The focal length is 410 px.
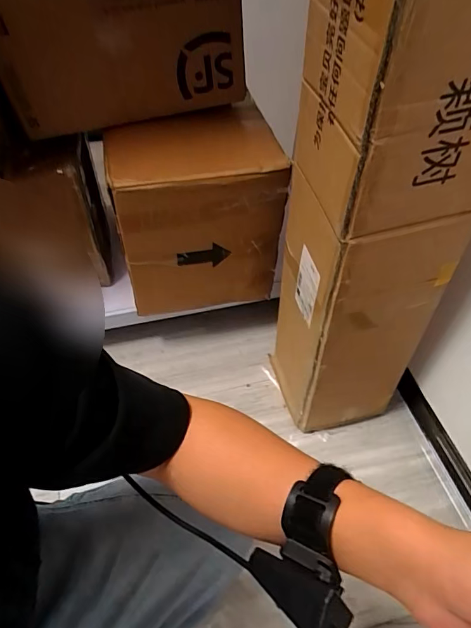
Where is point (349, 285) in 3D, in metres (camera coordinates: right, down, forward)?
(0.153, -0.039, 0.554)

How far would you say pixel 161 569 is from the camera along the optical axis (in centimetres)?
48.5

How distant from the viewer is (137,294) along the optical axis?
85.7cm

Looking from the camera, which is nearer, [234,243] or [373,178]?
[373,178]

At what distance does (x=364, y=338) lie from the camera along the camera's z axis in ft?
2.184

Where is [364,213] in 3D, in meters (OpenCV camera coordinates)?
(0.143, -0.112, 0.459)

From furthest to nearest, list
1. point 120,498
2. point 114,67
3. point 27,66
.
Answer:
point 27,66 → point 114,67 → point 120,498

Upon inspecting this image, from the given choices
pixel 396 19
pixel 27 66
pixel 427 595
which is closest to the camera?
pixel 427 595

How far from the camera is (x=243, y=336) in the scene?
3.505 feet

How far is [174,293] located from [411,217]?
51.2cm

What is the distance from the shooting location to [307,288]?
66.6 cm

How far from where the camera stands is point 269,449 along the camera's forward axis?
309 mm

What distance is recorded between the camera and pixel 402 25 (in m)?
0.320

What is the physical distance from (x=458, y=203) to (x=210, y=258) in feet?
1.461

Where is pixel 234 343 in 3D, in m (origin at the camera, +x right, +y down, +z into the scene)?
(-0.003, 0.076, 1.055)

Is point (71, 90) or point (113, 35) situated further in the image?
point (71, 90)

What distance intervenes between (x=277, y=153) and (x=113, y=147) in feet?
1.022

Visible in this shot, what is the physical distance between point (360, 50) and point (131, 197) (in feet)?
1.367

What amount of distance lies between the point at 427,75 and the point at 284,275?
0.526 meters

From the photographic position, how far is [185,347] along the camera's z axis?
40.70 inches

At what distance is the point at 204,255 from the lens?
31.34 inches

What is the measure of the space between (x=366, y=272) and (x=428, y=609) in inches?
15.22
